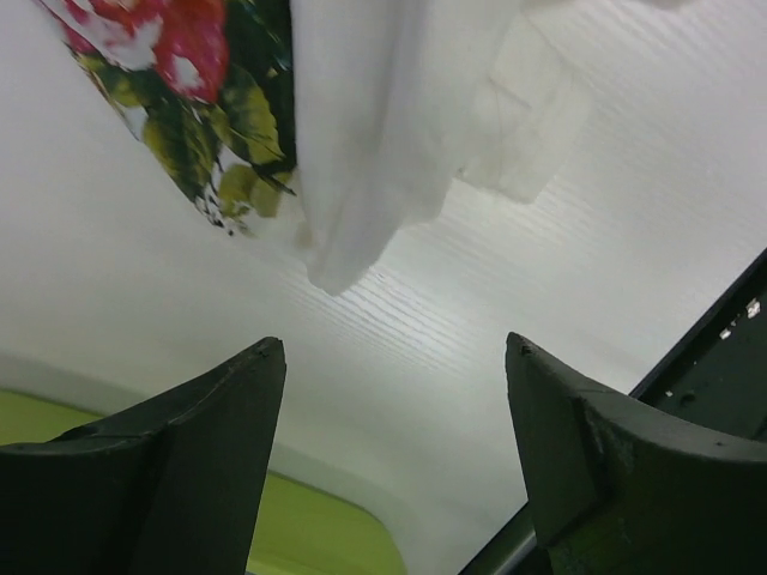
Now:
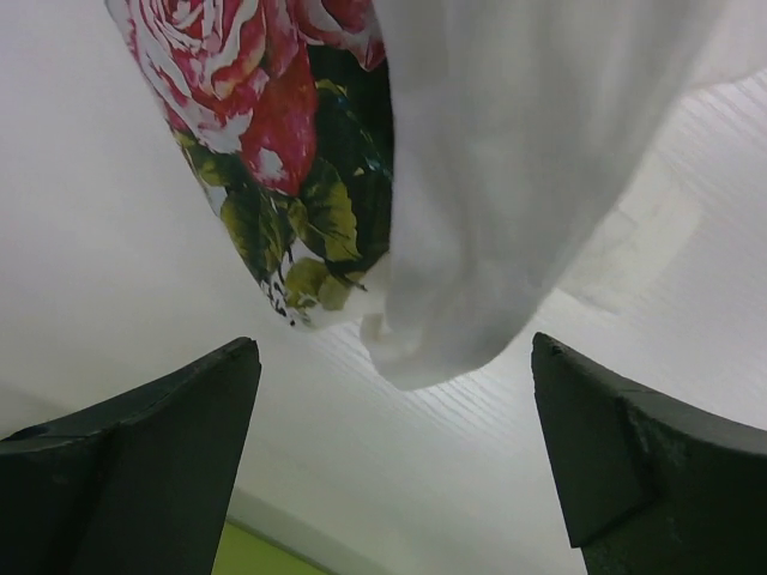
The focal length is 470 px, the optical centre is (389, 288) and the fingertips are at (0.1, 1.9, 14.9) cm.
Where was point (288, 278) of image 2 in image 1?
[220, 189]
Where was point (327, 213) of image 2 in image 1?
[247, 117]
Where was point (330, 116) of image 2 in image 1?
[237, 21]
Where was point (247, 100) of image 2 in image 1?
[155, 7]
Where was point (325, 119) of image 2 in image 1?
[232, 24]
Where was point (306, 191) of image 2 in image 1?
[224, 96]
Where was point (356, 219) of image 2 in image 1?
[275, 119]
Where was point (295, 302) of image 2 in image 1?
[230, 211]
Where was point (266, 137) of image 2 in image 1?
[178, 44]
